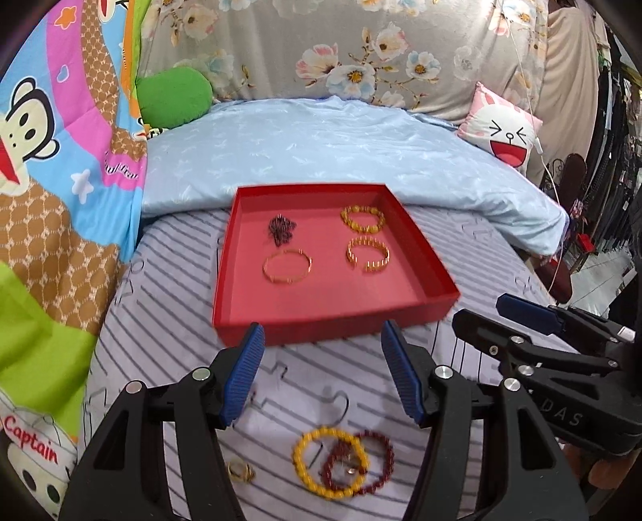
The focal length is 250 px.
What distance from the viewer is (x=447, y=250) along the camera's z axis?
0.35 meters

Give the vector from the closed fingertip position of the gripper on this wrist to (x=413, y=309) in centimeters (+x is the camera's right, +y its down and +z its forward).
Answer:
(8.8, 1.2, 8.9)

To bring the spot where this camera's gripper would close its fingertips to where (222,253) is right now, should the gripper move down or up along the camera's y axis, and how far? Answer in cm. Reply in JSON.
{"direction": "up", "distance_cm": 4.2}

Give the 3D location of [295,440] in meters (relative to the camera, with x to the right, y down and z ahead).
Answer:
(-0.022, 0.152, 0.167)

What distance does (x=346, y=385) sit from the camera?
0.676 feet

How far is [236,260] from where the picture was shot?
308 mm

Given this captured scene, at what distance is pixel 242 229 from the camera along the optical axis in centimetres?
35.2

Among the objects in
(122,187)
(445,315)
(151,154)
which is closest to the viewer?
(445,315)

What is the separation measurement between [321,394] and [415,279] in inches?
7.34

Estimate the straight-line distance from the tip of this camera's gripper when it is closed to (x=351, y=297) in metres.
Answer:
0.15

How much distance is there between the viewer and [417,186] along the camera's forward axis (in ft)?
1.42

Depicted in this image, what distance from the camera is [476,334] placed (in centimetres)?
11.2

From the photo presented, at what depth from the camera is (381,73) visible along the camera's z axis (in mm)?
845

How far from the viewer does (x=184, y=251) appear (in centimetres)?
31.4

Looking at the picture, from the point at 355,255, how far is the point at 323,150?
0.30 m

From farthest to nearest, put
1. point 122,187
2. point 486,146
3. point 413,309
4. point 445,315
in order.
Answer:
point 486,146, point 122,187, point 445,315, point 413,309

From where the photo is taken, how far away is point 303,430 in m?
0.17

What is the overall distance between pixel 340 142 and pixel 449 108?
826 millimetres

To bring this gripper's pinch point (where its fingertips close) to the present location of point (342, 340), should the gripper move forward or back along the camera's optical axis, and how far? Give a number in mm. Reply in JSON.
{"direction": "forward", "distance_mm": 109}

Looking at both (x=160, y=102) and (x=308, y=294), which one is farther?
(x=160, y=102)

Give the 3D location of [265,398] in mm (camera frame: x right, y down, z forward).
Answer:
(-50, 124, 191)

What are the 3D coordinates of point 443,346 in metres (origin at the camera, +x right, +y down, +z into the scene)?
(0.134, 0.094, 0.237)

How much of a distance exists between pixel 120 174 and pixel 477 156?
1.08 metres

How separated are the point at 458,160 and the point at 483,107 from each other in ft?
1.75

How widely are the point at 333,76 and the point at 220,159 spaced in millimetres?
761

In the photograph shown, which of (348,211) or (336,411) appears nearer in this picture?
(336,411)

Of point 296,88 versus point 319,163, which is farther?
point 296,88
